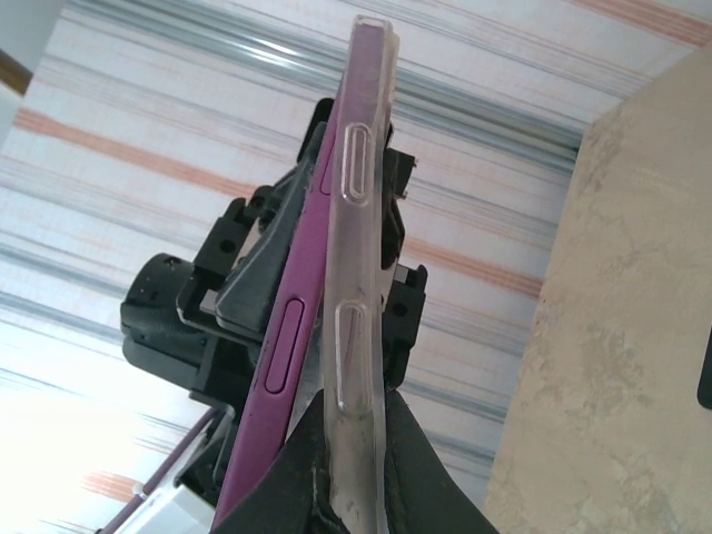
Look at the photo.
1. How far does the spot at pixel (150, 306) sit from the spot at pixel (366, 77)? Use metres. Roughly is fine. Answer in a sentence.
The 3D distance between the spot at pixel (366, 77) and the spot at pixel (150, 306) comes to 0.20 m.
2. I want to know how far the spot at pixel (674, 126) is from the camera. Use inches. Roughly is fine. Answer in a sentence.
Seen from the camera, the spot at pixel (674, 126) lies at a depth of 20 in.
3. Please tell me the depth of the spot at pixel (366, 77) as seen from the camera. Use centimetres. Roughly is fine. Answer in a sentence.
The camera sees the spot at pixel (366, 77) at a depth of 10 cm.
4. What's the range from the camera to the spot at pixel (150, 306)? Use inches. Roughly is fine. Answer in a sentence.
The spot at pixel (150, 306) appears at a camera distance of 10 in.
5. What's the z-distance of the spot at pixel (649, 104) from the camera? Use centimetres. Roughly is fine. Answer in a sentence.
The range from the camera to the spot at pixel (649, 104) is 56 cm.
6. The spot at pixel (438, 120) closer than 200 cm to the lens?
yes
